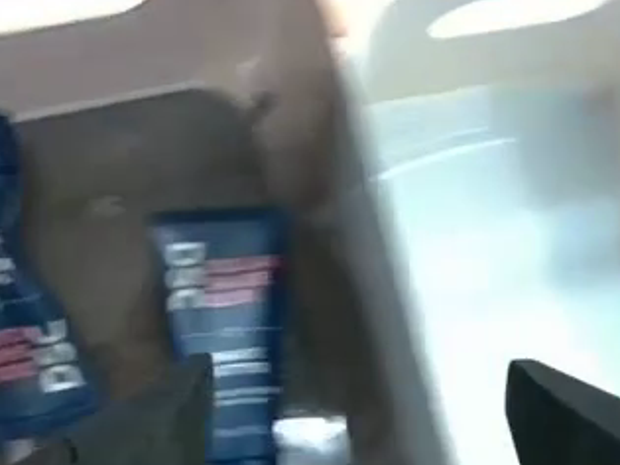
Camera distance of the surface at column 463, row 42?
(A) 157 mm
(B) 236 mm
(B) 236 mm
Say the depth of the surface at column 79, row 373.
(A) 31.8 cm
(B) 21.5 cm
(B) 21.5 cm
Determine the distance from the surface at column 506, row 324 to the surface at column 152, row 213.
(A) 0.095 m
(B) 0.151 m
(B) 0.151 m
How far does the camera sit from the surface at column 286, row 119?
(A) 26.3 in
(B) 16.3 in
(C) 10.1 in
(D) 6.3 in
(C) 10.1 in
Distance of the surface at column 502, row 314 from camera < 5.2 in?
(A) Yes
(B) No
(B) No
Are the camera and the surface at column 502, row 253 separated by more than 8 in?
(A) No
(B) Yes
(B) Yes
